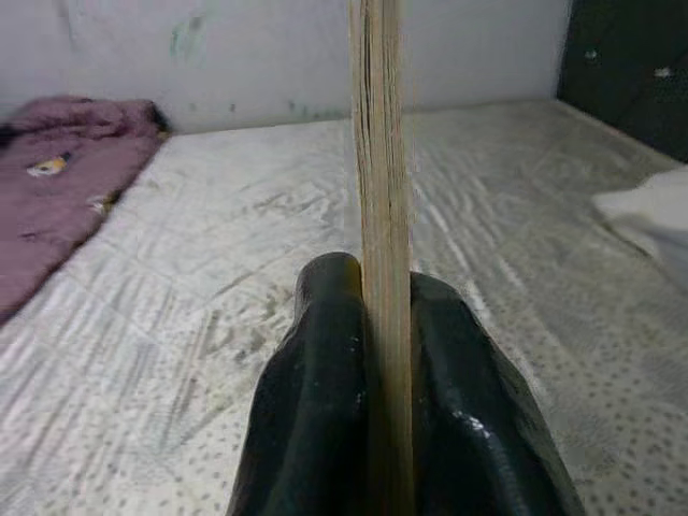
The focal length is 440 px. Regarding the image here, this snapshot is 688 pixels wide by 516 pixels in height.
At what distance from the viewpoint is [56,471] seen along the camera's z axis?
0.47 meters

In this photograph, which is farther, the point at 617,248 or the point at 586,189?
the point at 586,189

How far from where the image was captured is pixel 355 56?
84mm

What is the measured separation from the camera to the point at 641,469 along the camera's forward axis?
0.43 metres

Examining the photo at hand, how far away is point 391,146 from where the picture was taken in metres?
0.08

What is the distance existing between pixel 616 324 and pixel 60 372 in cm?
76.0

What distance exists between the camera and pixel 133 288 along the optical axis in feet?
2.41

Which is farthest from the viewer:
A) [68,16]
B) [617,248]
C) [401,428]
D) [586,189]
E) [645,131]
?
[68,16]

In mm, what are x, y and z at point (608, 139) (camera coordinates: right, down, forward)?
(675, -301, 1105)

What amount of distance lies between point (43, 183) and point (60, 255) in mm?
375

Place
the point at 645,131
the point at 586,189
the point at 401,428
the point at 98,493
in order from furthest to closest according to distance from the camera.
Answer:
1. the point at 645,131
2. the point at 586,189
3. the point at 98,493
4. the point at 401,428

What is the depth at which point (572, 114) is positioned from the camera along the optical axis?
1.27 m

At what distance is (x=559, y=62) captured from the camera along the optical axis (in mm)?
1366

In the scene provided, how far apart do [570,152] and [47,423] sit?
45.33 inches

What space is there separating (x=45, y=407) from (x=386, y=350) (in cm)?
63.2

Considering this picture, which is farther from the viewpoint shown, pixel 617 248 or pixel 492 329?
pixel 617 248

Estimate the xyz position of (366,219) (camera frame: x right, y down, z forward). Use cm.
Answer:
(0.4, -0.7, 7.8)

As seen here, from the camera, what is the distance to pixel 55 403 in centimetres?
54.8

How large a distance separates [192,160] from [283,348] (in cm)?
123.4

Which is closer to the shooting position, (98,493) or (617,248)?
(98,493)

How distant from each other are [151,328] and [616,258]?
746mm

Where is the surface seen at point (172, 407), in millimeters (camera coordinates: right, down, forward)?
(-210, 184, 528)

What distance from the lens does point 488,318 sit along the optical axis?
24.07 inches
